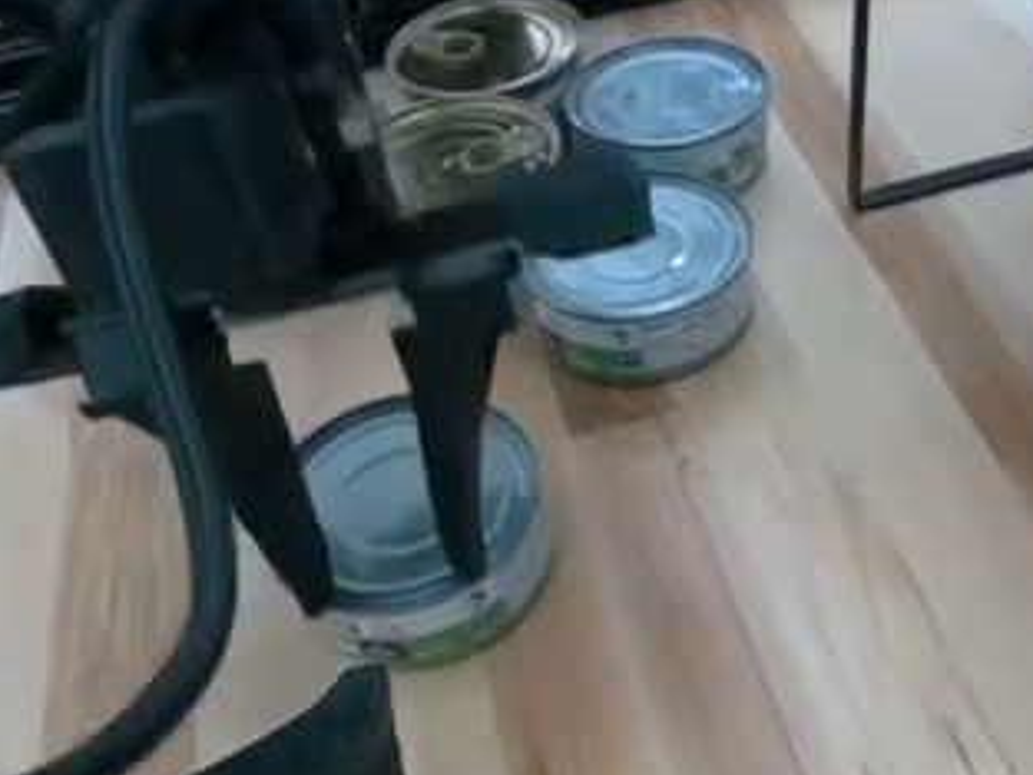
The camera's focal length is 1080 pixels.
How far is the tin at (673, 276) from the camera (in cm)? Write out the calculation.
True span ≈ 8.4 cm
Edges: (557, 355), (749, 225)
Apparent span = sqrt((749 - 557)^2 + (355 - 225)^2) = 232 px
Depth = focal length * true span / apparent span = 1080 * 8.4 / 232 = 39.1 cm
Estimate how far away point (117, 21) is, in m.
0.196
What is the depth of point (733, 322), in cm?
39.0
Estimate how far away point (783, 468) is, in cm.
35.9
